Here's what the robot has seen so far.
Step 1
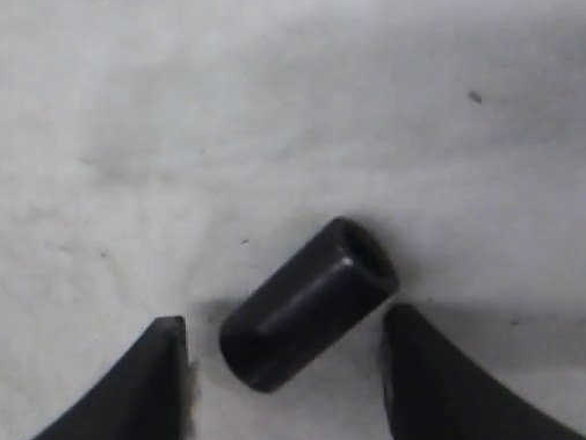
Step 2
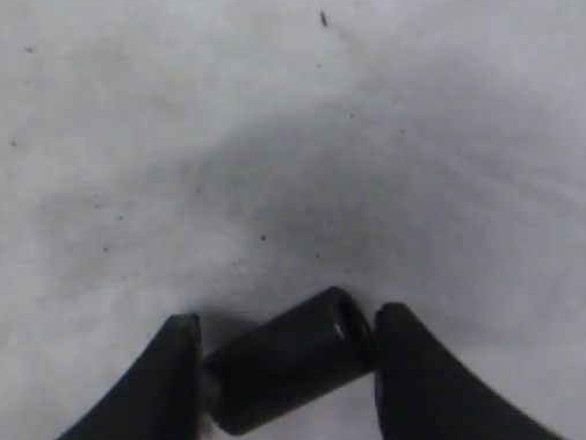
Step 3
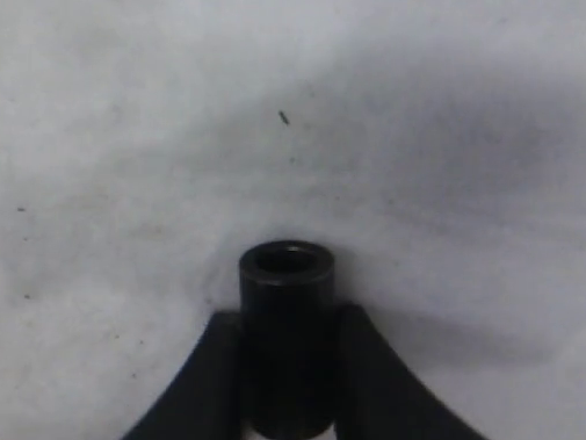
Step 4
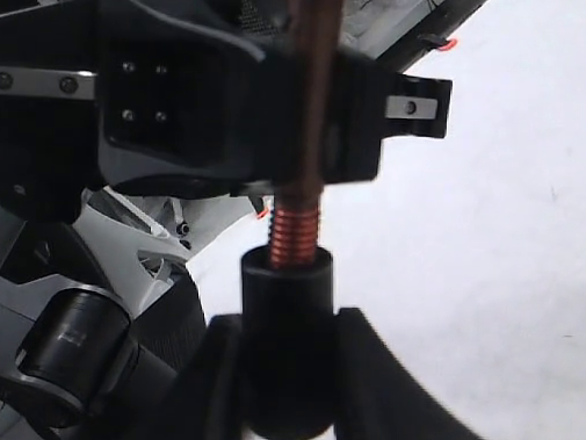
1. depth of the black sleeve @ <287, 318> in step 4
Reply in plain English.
That's 104 mm.
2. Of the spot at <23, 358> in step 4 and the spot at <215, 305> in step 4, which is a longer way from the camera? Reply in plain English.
The spot at <215, 305> in step 4 is more distant.
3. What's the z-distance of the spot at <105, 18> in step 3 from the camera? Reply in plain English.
86 mm or so.
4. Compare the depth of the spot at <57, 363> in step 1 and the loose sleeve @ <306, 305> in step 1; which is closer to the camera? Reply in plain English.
The loose sleeve @ <306, 305> in step 1 is the nearer one.
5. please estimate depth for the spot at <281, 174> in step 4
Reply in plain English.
The spot at <281, 174> in step 4 sits about 102 mm away.
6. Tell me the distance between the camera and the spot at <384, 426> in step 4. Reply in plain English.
81 mm from the camera.
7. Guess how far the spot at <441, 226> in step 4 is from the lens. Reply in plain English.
Estimated at 499 mm.
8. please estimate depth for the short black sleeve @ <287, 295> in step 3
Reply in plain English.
Close to 98 mm.
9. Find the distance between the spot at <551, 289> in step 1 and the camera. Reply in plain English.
About 108 mm.
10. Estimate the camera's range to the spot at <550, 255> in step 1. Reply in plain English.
Somewhere near 105 mm.
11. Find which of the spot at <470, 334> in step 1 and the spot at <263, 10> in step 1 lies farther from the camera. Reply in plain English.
The spot at <470, 334> in step 1 lies farther out.
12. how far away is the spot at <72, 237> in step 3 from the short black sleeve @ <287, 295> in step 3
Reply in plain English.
About 40 mm.
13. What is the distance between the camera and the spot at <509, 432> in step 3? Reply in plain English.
Depth: 127 mm.
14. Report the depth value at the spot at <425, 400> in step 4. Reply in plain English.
That's 85 mm.
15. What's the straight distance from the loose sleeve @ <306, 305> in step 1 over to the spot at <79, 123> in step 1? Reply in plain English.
About 54 mm.
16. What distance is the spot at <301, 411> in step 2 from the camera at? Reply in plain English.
137 mm.
